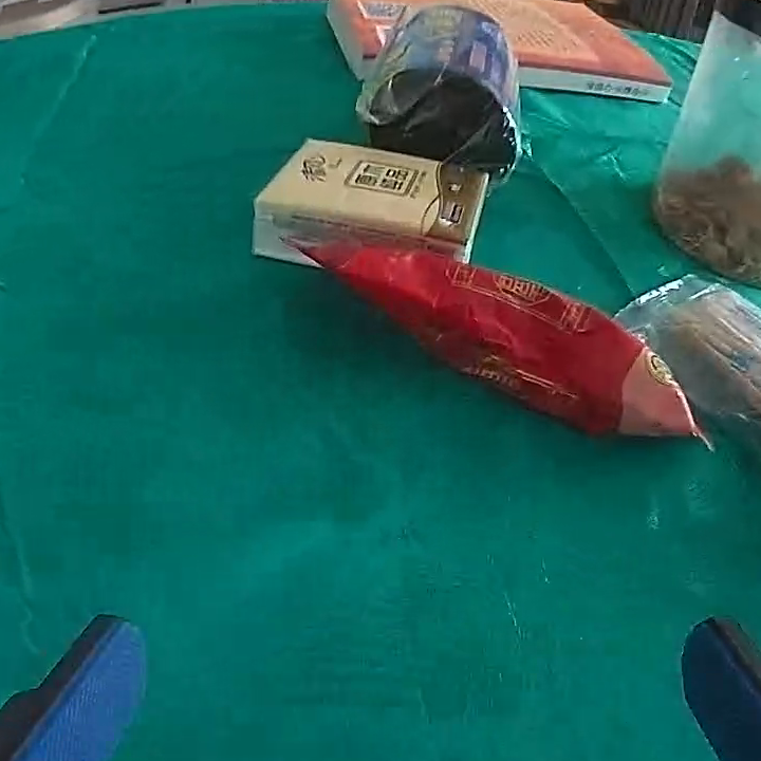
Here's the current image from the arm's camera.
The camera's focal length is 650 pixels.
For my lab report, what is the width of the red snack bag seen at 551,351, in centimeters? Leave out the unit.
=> 3.2
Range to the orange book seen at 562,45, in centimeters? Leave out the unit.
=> 34.9
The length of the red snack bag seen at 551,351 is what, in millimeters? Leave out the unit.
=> 117
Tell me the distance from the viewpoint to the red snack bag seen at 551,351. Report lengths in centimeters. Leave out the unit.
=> 18.0
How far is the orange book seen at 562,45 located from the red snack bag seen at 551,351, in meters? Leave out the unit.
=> 0.283
